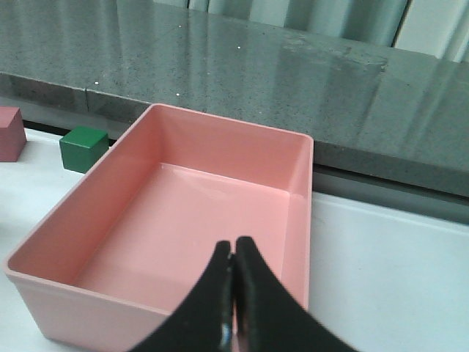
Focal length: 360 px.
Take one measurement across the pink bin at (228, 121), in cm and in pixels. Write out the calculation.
Physical span ≈ 25.2 cm
Opposite edges: (38, 225), (310, 233)
Span in pixels = √((310 − 38)² + (233 − 225)²) = 272 px
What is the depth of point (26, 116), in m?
0.613
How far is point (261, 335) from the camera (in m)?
0.065
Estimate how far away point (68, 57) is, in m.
0.644
